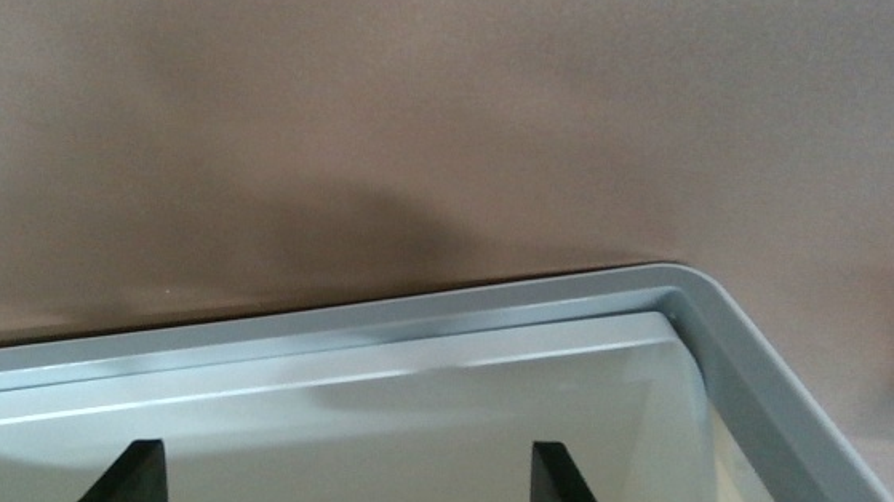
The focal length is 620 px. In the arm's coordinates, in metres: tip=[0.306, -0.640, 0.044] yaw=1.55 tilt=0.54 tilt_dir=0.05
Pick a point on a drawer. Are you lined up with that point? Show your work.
Drawer: at (351, 331)
Spot straight below the gripper: (348, 392)
Error right in the image ≈ 0.002 m
Error up in the image ≈ 0.014 m
Image right, in the arm's axes = (cos(yaw), sin(yaw)) = (cos(1.55), sin(1.55)) = (0.021, 1.000)
Image up, in the arm's axes = (-sin(yaw), cos(yaw)) = (-1.000, 0.021)
Move = error right × image right + error up × image up = 0.002 × (0.021, 1.000) + 0.014 × (-1.000, 0.021) = (-0.014, 0.002) m
Goal = tip + move = (0.306, -0.640) + (-0.014, 0.002) = (0.292, -0.638) m
Distance to move = √((-0.014)² + 0.002²) = 0.014 m
Lined up (within 0.02 m)? 0.014 < 0.02, so yes
